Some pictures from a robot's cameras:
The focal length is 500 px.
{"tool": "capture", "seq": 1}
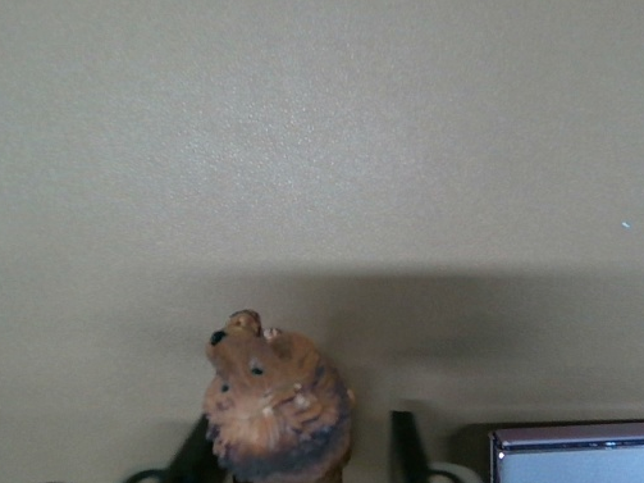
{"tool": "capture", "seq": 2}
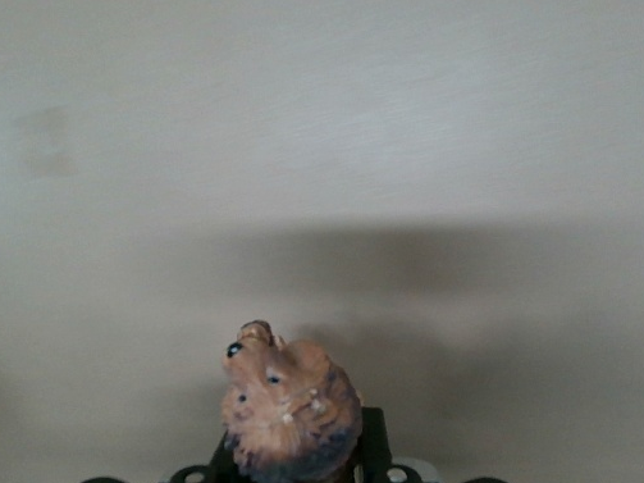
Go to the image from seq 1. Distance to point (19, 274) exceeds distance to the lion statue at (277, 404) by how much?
0.070 m.

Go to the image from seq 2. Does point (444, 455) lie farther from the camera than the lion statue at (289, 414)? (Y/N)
Y.

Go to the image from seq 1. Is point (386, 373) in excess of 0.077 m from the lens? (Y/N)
Y.

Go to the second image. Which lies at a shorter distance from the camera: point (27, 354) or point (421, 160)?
Point (421, 160).

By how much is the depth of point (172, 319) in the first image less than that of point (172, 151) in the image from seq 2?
0.030 m.

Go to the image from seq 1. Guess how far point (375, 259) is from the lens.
0.168 m.

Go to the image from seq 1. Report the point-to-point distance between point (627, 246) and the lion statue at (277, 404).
0.127 m.

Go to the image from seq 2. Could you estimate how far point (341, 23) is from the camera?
0.189 m.

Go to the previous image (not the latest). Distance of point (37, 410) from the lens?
0.182 m.

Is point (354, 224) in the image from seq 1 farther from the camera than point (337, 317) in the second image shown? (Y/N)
N.

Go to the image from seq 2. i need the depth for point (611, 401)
0.193 m.

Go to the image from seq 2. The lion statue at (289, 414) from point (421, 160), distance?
0.117 m.

